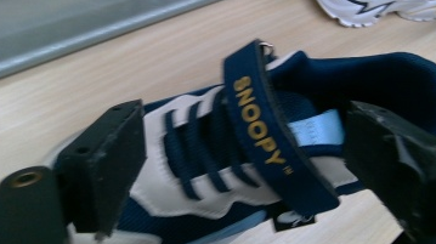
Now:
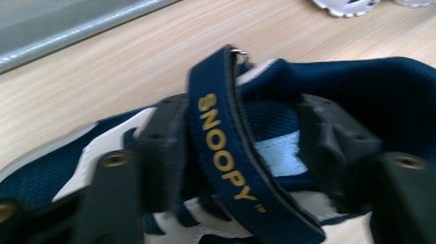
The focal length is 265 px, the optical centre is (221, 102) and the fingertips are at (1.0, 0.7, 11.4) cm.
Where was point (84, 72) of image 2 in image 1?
[118, 64]
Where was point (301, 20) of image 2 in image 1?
[313, 27]
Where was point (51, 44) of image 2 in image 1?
[81, 41]
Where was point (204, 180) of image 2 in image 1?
[236, 148]
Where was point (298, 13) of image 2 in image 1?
[310, 22]
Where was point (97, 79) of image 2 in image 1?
[131, 70]
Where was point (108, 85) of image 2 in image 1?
[140, 76]
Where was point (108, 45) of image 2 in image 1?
[140, 41]
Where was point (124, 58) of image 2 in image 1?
[154, 54]
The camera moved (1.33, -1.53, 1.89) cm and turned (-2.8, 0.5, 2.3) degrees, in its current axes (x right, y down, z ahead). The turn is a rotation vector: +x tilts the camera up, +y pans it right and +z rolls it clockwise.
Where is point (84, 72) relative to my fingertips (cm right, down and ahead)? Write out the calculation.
Same point in image 1: (118, 64)
Lens distortion: small
Corrected for the turn = (118, 64) rotated by (2.8, -0.5, -2.3) degrees = (113, 55)
Parallax in x = 113 − 84 = 29 px
Pixels from centre = 113 − 221 = -108 px
Depth = (focal length × move right − pixels from centre × move ahead) / parallax = (265 × 1.33 − (-108) × 1.89) / 29 = (352.45 − (-204.12)) / 29 = 556.57 / 29 = 19.2 cm
Right of the camera = (x − centre x) × depth / focal length = (84 − 221) × 19.2 / 265 = -9.9 cm
Down from the camera = (y − centre y) × depth / focal length = (72 − 102) × 19.2 / 265 = -2.2 cm
From the fingertips = (right, down, depth) − fingertips = (-9.9, -2.2, 19.2) − (1.0, 0.7, 11.4) = (-10.9, -2.9, 7.8) cm
If I closed now, would that point be between the fingertips? no
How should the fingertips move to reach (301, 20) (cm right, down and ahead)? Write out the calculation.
Same point in image 1: (313, 27)
Lens distortion: small, but there's too little parallax to triangulate reliably
Depth ≈ 24.2 cm
Right of the camera = (x − centre x) × depth / focal length = (301 − 221) × 24.2 / 265 = 7.3 cm
Down from the camera = (y − centre y) × depth / focal length = (20 − 102) × 24.2 / 265 = -7.5 cm
From the fingertips = (right, down, depth) − fingertips = (7.3, -7.5, 24.2) − (1.0, 0.7, 11.4) = (6.3, -8.2, 12.8) cm
If I closed now, would that point be between the fingertips? no
